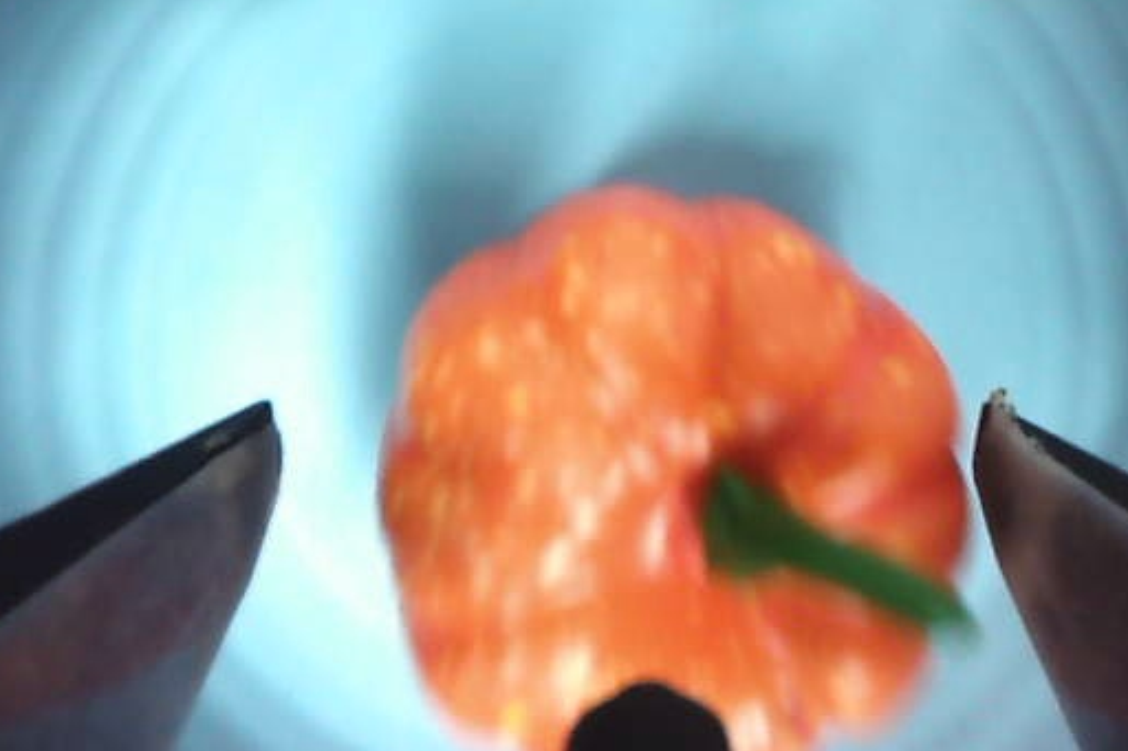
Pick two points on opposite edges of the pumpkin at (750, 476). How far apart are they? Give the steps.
Physical size ≈ 7.0 cm
Opposite edges: (384, 476), (961, 476)
Apparent size = 961 − 384 = 577 px
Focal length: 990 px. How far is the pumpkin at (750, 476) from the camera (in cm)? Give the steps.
Depth = focal length × physical size ÷ apparent size = 990 × 7.0 ÷ 577 = 12.0 cm
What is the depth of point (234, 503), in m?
0.114
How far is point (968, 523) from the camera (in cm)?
12.5
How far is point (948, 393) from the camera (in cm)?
12.3
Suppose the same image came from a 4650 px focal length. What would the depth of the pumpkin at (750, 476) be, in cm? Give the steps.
Depth = focal length × physical size ÷ apparent size = 4650 × 7.0 ÷ 577 = 56.4 cm
